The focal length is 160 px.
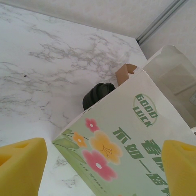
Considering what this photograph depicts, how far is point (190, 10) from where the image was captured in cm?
66.9

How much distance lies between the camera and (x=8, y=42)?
0.391 m

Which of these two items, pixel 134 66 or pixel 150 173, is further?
pixel 134 66

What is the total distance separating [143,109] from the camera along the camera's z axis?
16.2 centimetres

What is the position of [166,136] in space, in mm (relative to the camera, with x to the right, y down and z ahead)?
(68, 39, 157)

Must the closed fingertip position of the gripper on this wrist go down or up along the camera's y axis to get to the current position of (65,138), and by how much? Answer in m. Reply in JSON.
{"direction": "down", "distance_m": 0.044}

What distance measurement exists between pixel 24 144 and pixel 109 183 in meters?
0.233

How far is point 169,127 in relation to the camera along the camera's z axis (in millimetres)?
151

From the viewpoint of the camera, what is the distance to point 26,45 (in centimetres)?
41.7

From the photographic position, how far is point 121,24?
713 millimetres

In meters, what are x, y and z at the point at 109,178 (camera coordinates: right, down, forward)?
(0.019, 0.135, 0.265)

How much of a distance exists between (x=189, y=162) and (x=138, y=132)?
0.114 m

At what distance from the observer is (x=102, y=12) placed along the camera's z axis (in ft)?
2.019

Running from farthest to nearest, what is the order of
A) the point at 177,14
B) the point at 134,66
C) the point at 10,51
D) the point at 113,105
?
the point at 177,14, the point at 134,66, the point at 10,51, the point at 113,105

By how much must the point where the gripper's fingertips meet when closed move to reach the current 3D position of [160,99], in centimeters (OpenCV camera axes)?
(5.4, -2.8, 5.0)

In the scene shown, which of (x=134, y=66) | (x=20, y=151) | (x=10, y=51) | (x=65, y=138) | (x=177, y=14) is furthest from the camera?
(x=177, y=14)

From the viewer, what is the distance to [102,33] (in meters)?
0.655

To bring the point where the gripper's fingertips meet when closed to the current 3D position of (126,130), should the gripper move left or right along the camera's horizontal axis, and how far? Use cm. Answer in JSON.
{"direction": "right", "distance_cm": 2.9}

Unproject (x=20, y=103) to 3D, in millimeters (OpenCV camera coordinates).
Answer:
(-160, 12, 337)

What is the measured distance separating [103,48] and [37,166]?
0.571m

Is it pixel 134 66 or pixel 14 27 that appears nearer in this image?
pixel 14 27

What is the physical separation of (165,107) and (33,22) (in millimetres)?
468

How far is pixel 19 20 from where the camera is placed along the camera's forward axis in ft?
1.456

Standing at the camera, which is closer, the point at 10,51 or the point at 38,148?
the point at 38,148

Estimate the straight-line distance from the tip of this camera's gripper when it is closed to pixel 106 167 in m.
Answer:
0.180

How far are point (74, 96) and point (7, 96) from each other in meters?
0.152

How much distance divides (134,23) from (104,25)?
161mm
